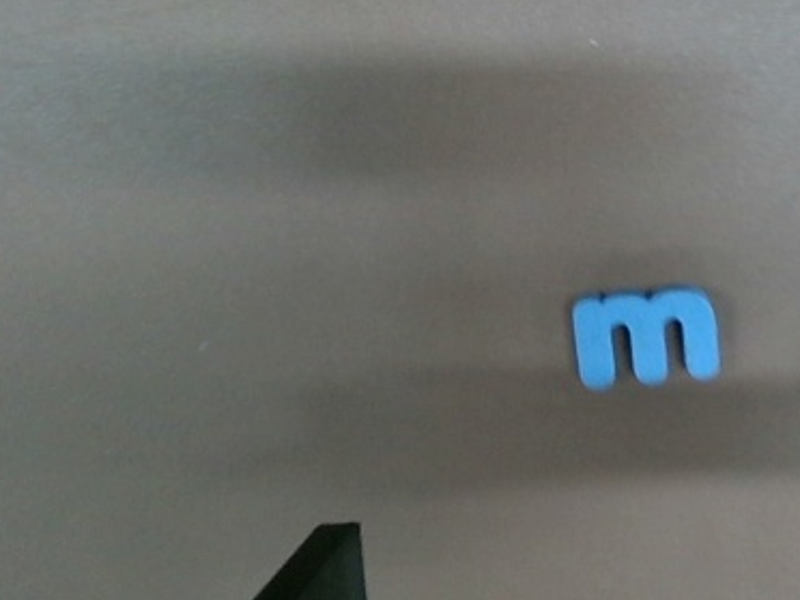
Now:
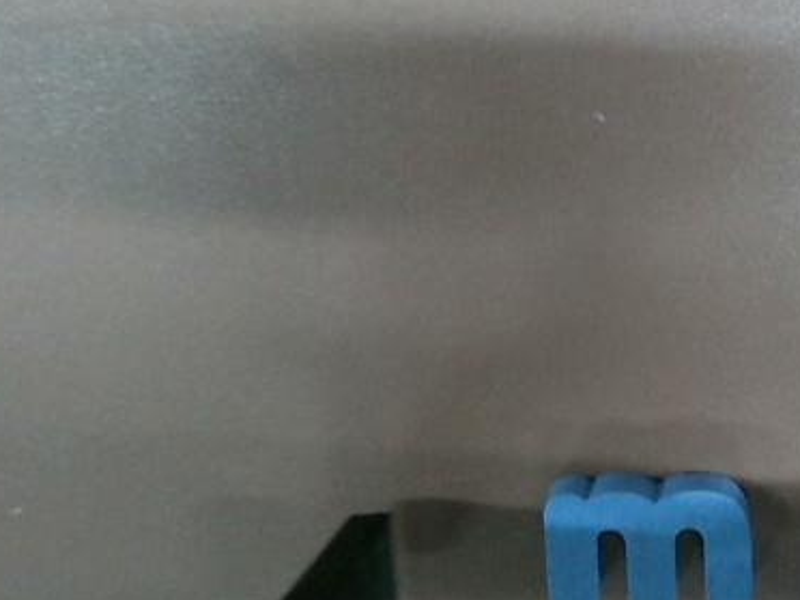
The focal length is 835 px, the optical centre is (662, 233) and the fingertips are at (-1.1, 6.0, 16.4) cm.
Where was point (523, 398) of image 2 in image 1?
[552, 241]
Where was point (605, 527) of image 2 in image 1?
[615, 321]
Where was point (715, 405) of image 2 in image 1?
[683, 238]
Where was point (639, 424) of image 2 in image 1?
[634, 252]
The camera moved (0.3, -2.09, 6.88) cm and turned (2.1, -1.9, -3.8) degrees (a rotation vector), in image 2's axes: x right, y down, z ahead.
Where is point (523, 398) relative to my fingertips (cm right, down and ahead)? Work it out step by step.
Match in image 1: (552, 241)
Lens distortion: small
Without the rotation = (552, 241) rotated by (-2.1, 1.9, 3.8) degrees = (579, 265)
Shift in y = 265 − 398 = -133 px
Pixels from centre = 265 − 233 = 32 px
Depth = (focal length × move down − pixels from centre × move ahead) / shift = (835 × (-2.09) − 32 × 6.88) / (-133) = (-1745.15 − 220.16) / (-133) = -1965.31 / (-133) = 14.8 cm
Right of the camera = (x − centre x) × depth / focal length = (523 − 662) × 14.8 / 835 = -2.5 cm
Down from the camera = (y − centre y) × depth / focal length = (398 − 233) × 14.8 / 835 = 2.9 cm
From the fingertips = (right, down, depth) − fingertips = (-2.5, 2.9, 14.8) − (-1.1, 6.0, 16.4) = (-1.4, -3.1, -1.6) cm
Would the fingertips close on that exact spot? no
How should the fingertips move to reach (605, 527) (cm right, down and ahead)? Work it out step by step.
Match in image 1: (615, 321)
Lens distortion: small
Without the rotation = (615, 321) rotated by (-2.1, 1.9, 3.8) degrees = (636, 350)
Shift in y = 350 − 527 = -177 px
Pixels from centre = 350 − 233 = 117 px
Depth = (focal length × move down − pixels from centre × move ahead) / shift = (835 × (-2.09) − 117 × 6.88) / (-177) = (-1745.15 − 804.96) / (-177) = -2550.11 / (-177) = 14.4 cm
Right of the camera = (x − centre x) × depth / focal length = (605 − 662) × 14.4 / 835 = -1.0 cm
Down from the camera = (y − centre y) × depth / focal length = (527 − 233) × 14.4 / 835 = 5.1 cm
From the fingertips = (right, down, depth) − fingertips = (-1.0, 5.1, 14.4) − (-1.1, 6.0, 16.4) = (0.1, -0.9, -2.0) cm
Would the fingertips close on that exact spot? maybe
